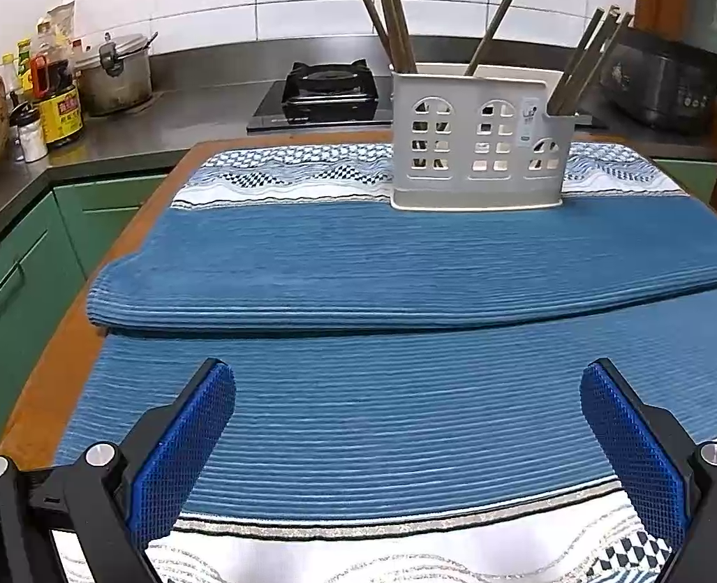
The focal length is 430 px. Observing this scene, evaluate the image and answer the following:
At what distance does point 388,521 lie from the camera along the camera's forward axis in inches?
8.09

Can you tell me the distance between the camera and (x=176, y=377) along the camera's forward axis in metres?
0.285

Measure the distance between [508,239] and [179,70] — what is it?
109.2 cm

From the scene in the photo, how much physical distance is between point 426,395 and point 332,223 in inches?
8.43

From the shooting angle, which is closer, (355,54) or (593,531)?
(593,531)

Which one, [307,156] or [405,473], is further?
[307,156]

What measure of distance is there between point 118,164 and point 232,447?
2.219 ft

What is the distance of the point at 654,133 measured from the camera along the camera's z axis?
2.522 feet

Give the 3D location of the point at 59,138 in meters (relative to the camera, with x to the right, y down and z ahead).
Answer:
(-0.694, -0.315, 0.762)

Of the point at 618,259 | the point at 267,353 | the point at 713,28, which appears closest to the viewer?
the point at 267,353

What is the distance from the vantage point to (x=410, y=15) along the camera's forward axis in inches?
39.52

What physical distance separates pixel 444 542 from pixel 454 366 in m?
0.124

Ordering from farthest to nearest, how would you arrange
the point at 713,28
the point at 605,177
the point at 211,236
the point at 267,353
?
the point at 713,28
the point at 605,177
the point at 211,236
the point at 267,353

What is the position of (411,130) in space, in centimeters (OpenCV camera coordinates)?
(4.9, -15.1, 38.5)

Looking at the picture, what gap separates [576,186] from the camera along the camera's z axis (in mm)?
475

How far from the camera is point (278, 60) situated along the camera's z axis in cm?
104.9

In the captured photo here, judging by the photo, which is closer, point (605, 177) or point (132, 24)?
point (605, 177)

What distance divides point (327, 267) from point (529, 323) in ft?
0.564

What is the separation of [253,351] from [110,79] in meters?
0.955

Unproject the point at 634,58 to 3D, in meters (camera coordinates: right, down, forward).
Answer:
(0.634, -0.529, 0.738)

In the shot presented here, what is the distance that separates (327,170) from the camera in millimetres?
518

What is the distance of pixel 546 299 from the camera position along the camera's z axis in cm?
31.8

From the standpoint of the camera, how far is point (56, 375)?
0.283 m
